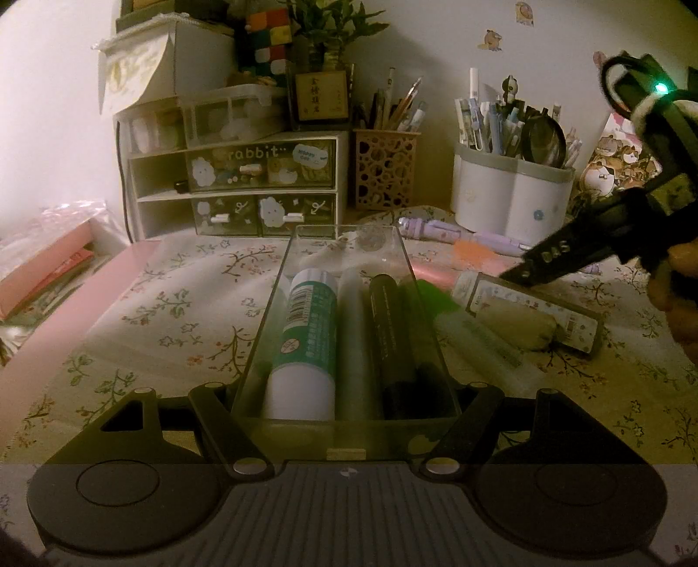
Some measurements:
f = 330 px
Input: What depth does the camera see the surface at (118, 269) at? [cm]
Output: 26.4
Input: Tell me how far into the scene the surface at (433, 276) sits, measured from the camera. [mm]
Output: 249
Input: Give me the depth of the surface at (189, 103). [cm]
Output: 22.2
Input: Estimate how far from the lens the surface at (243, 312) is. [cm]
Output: 21.3
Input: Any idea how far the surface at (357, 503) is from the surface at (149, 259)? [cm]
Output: 30.8
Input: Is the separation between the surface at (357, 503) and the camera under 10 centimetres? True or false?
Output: True
